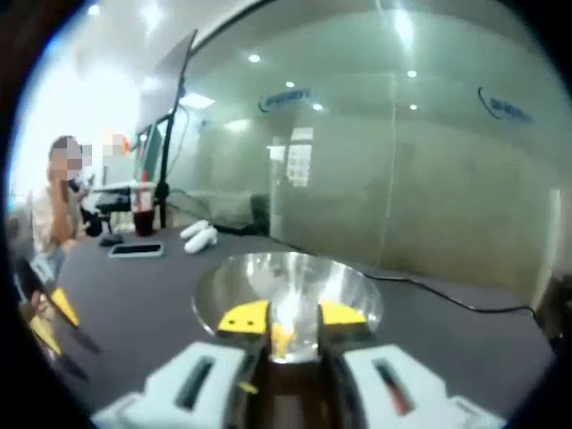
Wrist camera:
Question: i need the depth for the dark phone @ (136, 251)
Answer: around 0.356m

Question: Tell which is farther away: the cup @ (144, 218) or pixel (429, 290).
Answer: the cup @ (144, 218)

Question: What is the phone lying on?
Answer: The dark table

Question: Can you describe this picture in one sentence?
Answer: A gripper with yellow-tipped jaws reaches over a shiny metal bowl on a dark table in front of a glass wall, with a person sitting off to the left.

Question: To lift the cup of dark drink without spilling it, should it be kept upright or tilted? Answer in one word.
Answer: Upright

